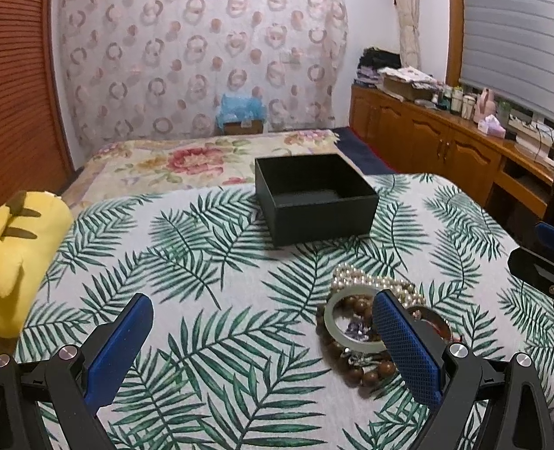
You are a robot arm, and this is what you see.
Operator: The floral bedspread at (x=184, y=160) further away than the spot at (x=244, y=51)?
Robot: no
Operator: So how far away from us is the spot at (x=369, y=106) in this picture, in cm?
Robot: 197.9
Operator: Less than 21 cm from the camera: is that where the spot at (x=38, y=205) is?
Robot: no
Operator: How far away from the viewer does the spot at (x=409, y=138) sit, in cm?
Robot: 161.4
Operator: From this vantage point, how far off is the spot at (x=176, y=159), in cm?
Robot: 120.7
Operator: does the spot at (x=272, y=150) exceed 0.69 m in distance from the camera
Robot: yes
